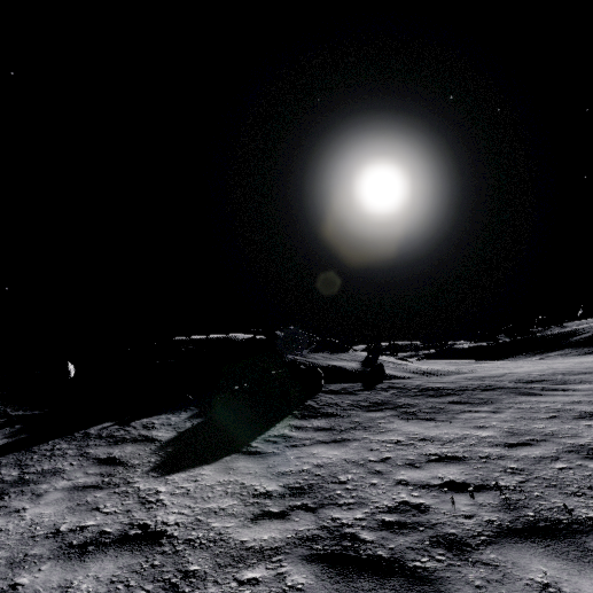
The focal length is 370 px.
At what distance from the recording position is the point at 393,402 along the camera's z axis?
403 inches

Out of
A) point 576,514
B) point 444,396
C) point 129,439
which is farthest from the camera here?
point 444,396

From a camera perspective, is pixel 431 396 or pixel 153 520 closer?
pixel 153 520

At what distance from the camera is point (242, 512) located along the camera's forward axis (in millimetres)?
4237

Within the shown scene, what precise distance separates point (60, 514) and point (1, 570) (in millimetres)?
1126

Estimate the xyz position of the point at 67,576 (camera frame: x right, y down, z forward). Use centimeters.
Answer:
(-204, 253, 329)

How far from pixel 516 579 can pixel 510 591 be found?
0.15 metres

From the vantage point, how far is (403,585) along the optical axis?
106 inches

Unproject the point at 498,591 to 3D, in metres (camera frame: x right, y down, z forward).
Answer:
(1.47, 2.16, 2.51)

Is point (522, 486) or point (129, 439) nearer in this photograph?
point (522, 486)

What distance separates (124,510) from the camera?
453 centimetres

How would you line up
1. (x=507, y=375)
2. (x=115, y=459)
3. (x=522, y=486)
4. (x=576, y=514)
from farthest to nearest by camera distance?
(x=507, y=375), (x=115, y=459), (x=522, y=486), (x=576, y=514)

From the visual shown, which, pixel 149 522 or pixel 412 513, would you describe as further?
pixel 149 522

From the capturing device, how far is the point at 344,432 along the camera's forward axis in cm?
765

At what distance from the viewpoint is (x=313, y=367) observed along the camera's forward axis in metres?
12.7

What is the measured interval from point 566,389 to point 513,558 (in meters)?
9.45

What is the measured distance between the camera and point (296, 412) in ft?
31.5

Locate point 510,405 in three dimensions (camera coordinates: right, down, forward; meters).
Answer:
(5.30, 2.75, 8.69)

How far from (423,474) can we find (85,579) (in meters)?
3.93

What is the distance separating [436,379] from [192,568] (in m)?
14.1

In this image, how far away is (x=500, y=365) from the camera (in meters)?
19.3

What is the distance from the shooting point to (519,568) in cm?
272

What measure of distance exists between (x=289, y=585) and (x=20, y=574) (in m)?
2.54
